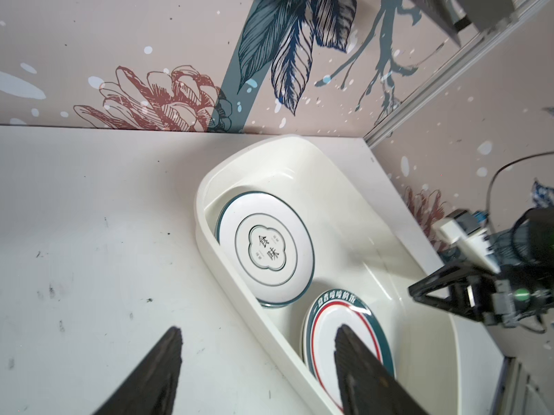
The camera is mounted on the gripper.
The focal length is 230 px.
what depth is the surface at (x=517, y=142) at
Report lengths in centimetres. Leave out the unit. 63.6
If I'm looking through this camera, how far away is the surface at (x=349, y=57), in centimetres? Leave out the unit. 51.3
What is the true 3D distance from the surface at (x=517, y=142) to the surface at (x=357, y=152), in centimetres? Leave out the unit. 37.4
Need the closer of the surface at (x=131, y=297) and the surface at (x=357, y=152) to the camera. surface at (x=131, y=297)
From this vantage point, how far off is the surface at (x=183, y=130), in centimetres? Leave out the unit. 44.4
Give me the depth of the surface at (x=513, y=397). Report lengths in centimetres. Leave out the unit. 61.4
